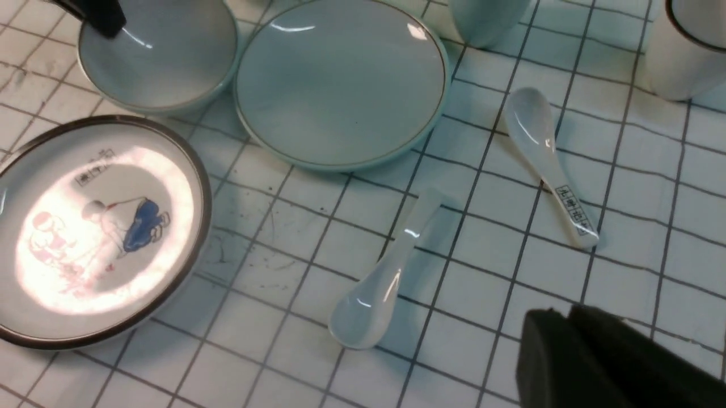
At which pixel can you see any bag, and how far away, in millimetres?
not in view
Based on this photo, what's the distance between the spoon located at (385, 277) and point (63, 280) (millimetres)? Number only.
242
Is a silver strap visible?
nope
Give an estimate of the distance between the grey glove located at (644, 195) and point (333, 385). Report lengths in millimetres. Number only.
no grey glove in this image
